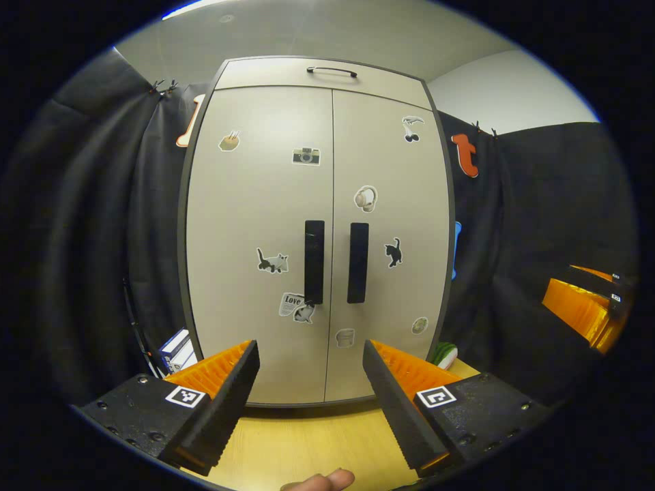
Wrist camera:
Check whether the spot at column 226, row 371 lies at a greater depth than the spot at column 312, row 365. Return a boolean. False
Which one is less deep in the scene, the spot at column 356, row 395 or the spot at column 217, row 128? The spot at column 217, row 128
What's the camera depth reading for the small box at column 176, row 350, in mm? 386 mm
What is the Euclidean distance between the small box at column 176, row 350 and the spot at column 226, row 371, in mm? 483 mm
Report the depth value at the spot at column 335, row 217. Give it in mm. 358 mm
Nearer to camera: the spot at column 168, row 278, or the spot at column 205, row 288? The spot at column 205, row 288
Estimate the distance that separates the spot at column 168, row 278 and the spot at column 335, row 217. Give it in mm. 673 mm
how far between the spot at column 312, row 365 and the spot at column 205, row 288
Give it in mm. 265 mm
